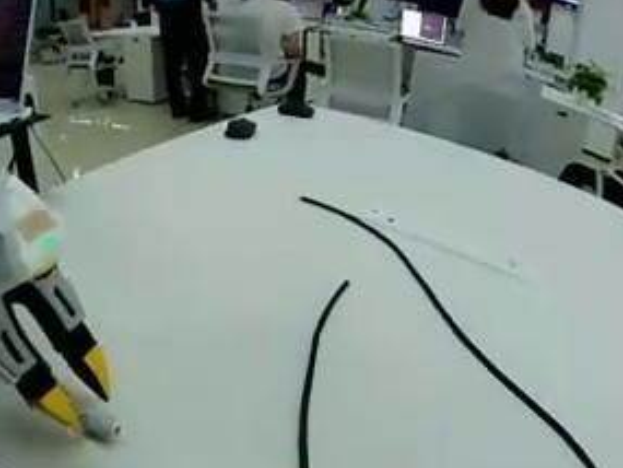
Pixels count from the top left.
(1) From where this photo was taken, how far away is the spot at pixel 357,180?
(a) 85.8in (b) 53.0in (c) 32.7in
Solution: (c) 32.7in
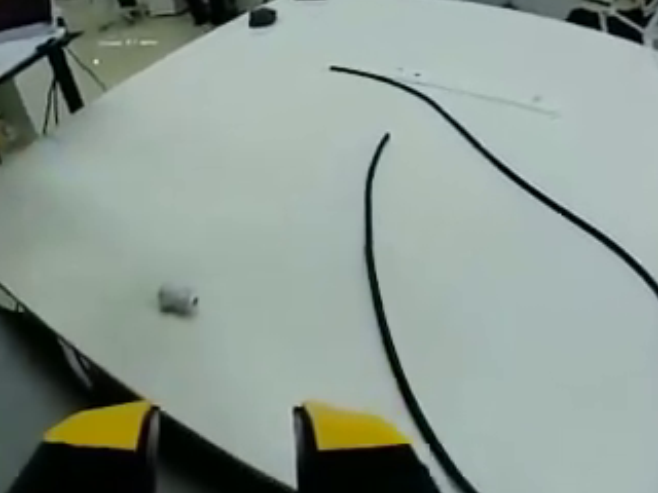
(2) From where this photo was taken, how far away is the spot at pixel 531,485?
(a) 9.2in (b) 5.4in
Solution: (a) 9.2in
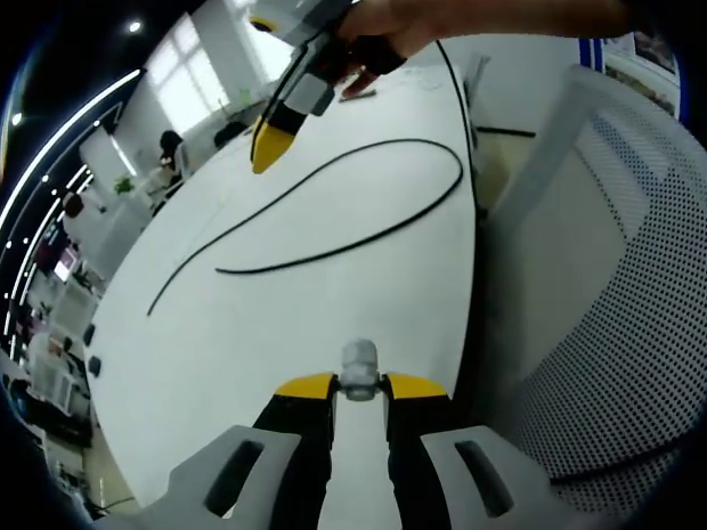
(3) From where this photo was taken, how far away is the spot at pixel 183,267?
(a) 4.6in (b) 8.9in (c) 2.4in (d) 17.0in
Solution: (d) 17.0in
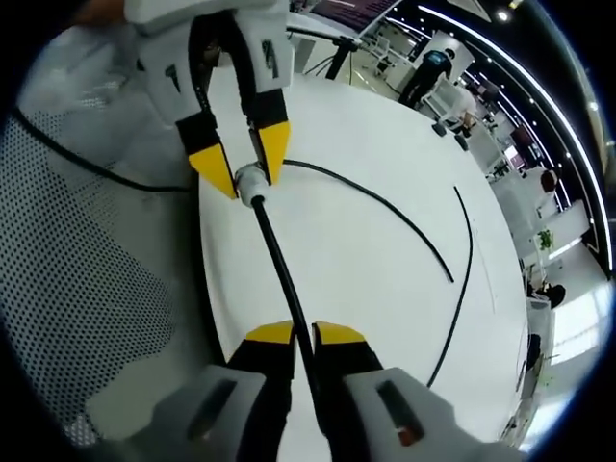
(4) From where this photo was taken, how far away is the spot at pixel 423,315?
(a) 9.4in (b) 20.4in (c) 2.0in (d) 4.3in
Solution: (a) 9.4in
